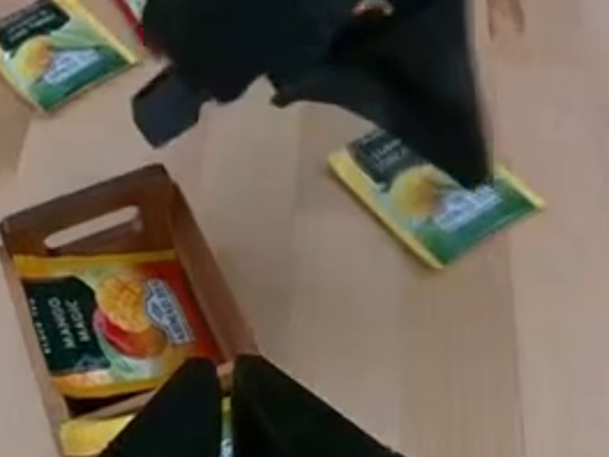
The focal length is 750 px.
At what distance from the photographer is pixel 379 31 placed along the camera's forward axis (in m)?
0.25

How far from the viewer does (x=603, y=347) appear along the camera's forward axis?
0.33 meters

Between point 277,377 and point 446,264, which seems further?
point 446,264

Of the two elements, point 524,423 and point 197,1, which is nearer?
point 197,1

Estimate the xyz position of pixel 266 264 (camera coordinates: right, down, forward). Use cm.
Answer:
(-1.8, 1.6, 34.2)

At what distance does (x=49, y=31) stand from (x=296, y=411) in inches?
14.93

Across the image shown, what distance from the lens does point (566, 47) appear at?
1.384 ft

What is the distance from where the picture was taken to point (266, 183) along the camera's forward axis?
1.201ft

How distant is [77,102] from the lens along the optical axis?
0.39 meters

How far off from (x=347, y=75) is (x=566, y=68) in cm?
20.0

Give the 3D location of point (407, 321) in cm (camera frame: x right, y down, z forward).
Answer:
(4.2, 4.0, 33.1)

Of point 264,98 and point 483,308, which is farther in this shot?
point 264,98

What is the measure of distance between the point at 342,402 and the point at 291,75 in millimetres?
135

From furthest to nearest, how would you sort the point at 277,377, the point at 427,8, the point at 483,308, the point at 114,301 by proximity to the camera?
the point at 483,308
the point at 114,301
the point at 427,8
the point at 277,377

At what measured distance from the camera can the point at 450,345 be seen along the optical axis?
327 mm

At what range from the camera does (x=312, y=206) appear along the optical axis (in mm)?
360

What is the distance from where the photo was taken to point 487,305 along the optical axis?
338 mm

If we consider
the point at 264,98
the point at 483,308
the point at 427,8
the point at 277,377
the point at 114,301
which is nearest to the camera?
the point at 277,377

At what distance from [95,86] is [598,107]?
9.93 inches

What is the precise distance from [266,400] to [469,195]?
0.29 meters

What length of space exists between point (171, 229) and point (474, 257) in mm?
135

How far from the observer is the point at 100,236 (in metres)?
0.31

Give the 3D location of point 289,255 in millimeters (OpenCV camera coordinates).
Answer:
(-8, 12, 345)
